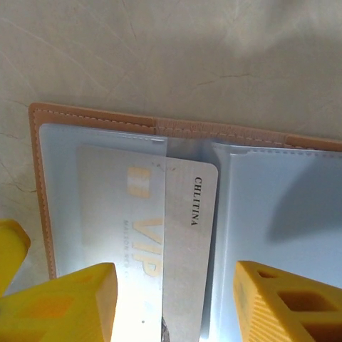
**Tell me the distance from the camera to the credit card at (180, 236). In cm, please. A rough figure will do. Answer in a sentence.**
From the viewpoint of this photo, the credit card at (180, 236) is 10cm away.

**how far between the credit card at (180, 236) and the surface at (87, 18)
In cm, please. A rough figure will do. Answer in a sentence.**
The vector from the credit card at (180, 236) to the surface at (87, 18) has a length of 8cm.

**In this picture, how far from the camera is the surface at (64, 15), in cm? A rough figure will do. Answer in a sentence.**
The estimated depth of the surface at (64, 15) from the camera is 10cm.

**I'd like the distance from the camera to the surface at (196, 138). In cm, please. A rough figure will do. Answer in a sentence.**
As far as I can tell, the surface at (196, 138) is 10cm from the camera.

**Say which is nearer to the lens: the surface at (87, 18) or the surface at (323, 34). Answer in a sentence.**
Of the surface at (87, 18) and the surface at (323, 34), the camera is closer to the surface at (323, 34).

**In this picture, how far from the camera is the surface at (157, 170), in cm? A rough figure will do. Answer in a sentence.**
Looking through the camera, the surface at (157, 170) is about 10cm away.

